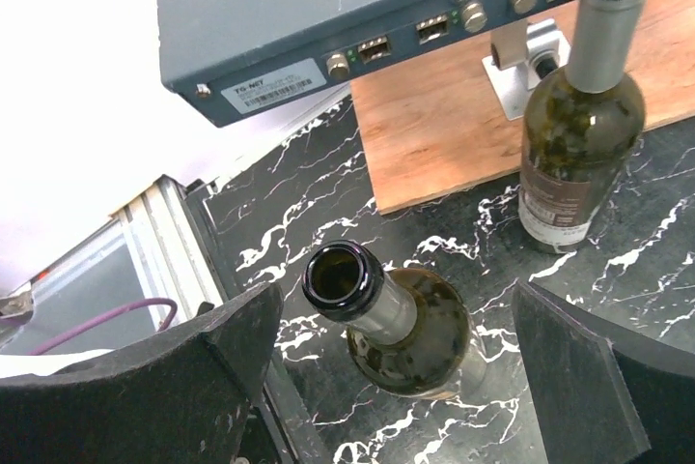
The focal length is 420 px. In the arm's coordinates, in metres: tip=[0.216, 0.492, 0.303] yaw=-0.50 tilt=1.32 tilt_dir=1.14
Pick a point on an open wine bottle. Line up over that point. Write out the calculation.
Open wine bottle: at (406, 324)
Going straight down, the gripper lands at: (429, 329)
Error right in the picture ≈ -0.007 m
Error up in the picture ≈ -0.002 m
Picture right, in the arm's axes = (cos(yaw), sin(yaw)) = (cos(-0.50), sin(-0.50)) = (0.878, -0.479)
Picture up, in the arm's axes = (-sin(yaw), cos(yaw)) = (0.479, 0.878)
Move = error right * picture right + error up * picture up = -0.007 * (0.878, -0.479) + (-0.002) * (0.479, 0.878) = (-0.007, 0.002) m
Goal = tip + move = (0.216, 0.492) + (-0.007, 0.002) = (0.209, 0.494) m
Distance to move = sqrt((-0.007)^2 + 0.002^2) = 0.007 m
Lined up before the move (within 0.02 m)? 0.007 < 0.02, so yes
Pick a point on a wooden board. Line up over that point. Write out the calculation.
Wooden board: at (455, 126)
Going straight down, the gripper lands at: (429, 329)
Error right in the picture ≈ 0.006 m
Error up in the picture ≈ 0.278 m
Picture right, in the arm's axes = (cos(yaw), sin(yaw)) = (cos(-0.50), sin(-0.50)) = (0.878, -0.479)
Picture up, in the arm's axes = (-sin(yaw), cos(yaw)) = (0.479, 0.878)
Move = error right * picture right + error up * picture up = 0.006 * (0.878, -0.479) + 0.278 * (0.479, 0.878) = (0.138, 0.241) m
Goal = tip + move = (0.216, 0.492) + (0.138, 0.241) = (0.354, 0.733) m
Distance to move = sqrt(0.138^2 + 0.241^2) = 0.278 m
Lined up before the move (within 0.02 m)? 0.278 >= 0.02, so no
